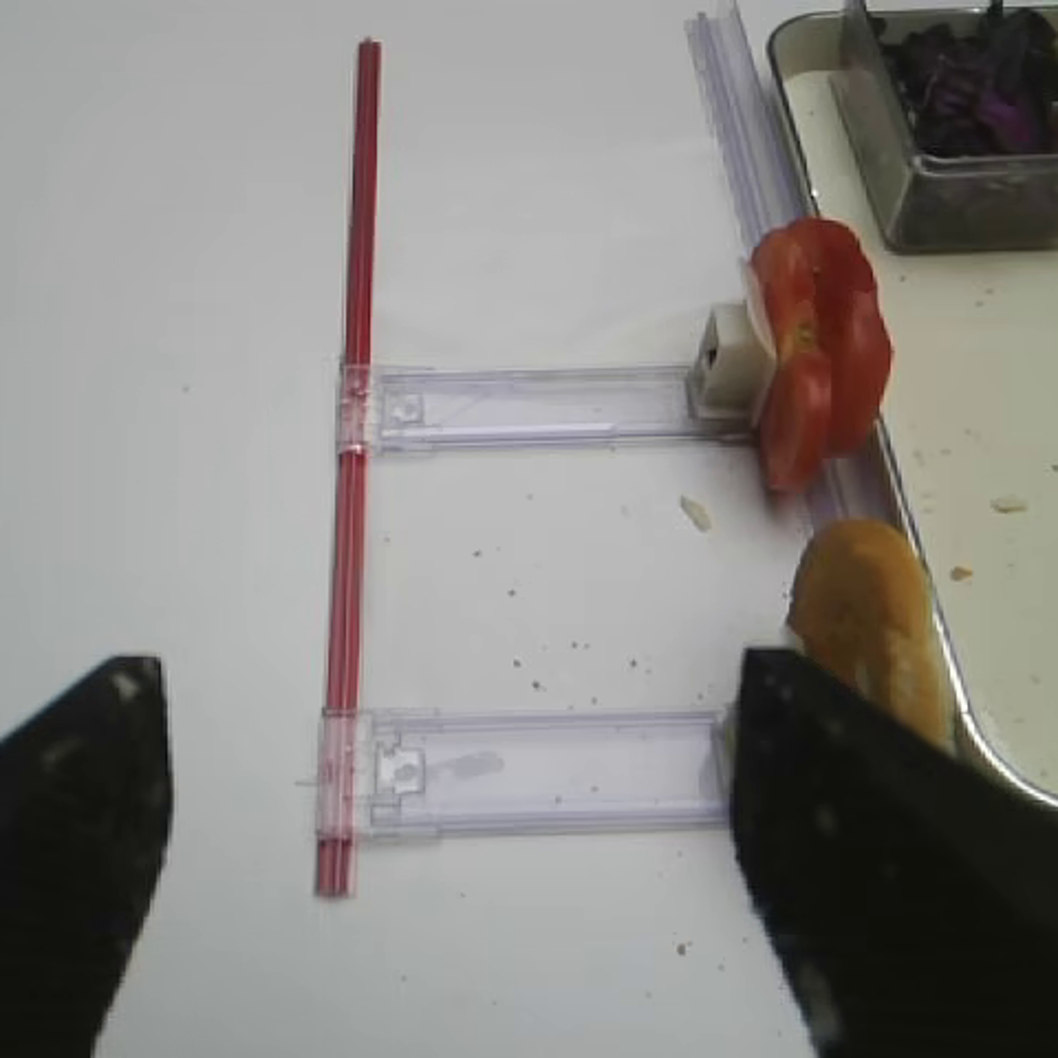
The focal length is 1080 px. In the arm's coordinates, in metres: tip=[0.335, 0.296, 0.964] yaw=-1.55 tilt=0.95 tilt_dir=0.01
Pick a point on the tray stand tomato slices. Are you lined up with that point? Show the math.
Tray stand tomato slices: pixel (818, 344)
Where the gripper would land if it went straight down: (439, 1000)
Gap right in the image ≈ 0.125 m
Gap up in the image ≈ 0.184 m
Image right, in the arm's axes = (cos(yaw), sin(yaw)) = (cos(-1.55), sin(-1.55)) = (0.021, -1.000)
Image up, in the arm's axes = (-sin(yaw), cos(yaw)) = (1.000, 0.021)
Move = gap right × image right + gap up × image up = 0.125 × (0.021, -1.000) + 0.184 × (1.000, 0.021) = (0.187, -0.121) m
New position = tip + move = (0.335, 0.296) + (0.187, -0.121) = (0.522, 0.175) m
Length of the move = √(0.187² + (-0.121)²) = 0.223 m
Lined up (within 0.02 m)? 0.223 ≥ 0.02, so no
